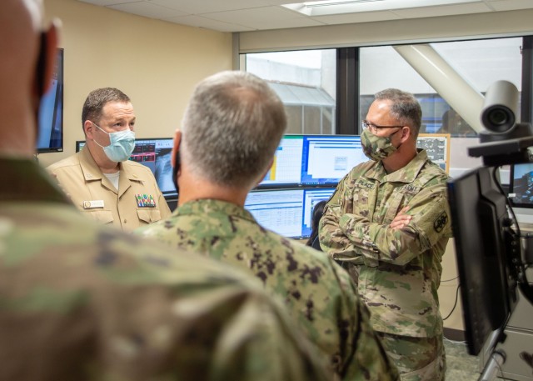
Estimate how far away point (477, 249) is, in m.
1.200
